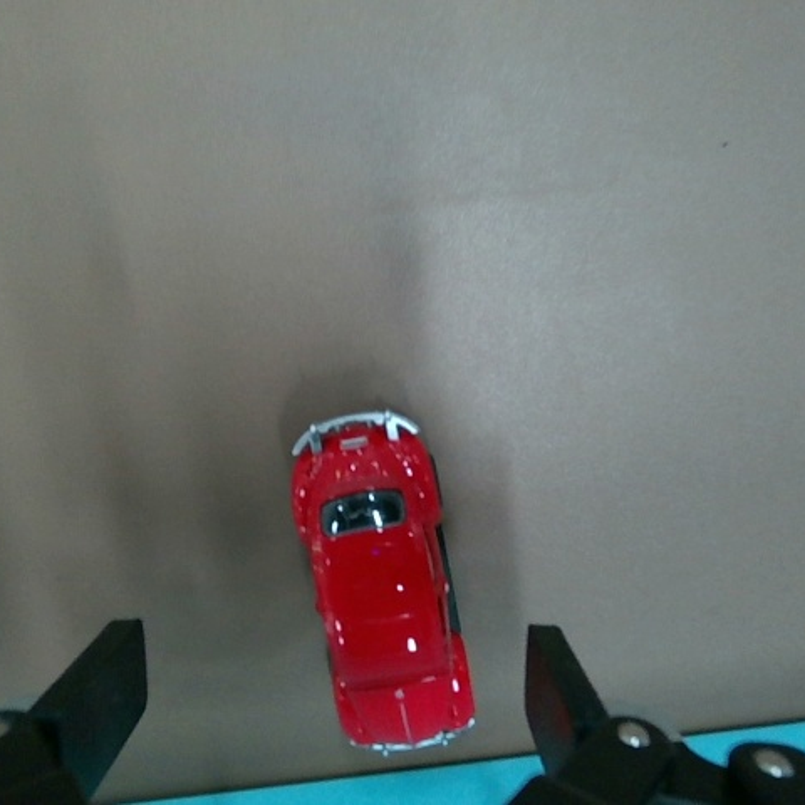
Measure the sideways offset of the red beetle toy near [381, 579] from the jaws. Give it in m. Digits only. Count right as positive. +0.010
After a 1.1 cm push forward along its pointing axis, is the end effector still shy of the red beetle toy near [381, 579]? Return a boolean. true
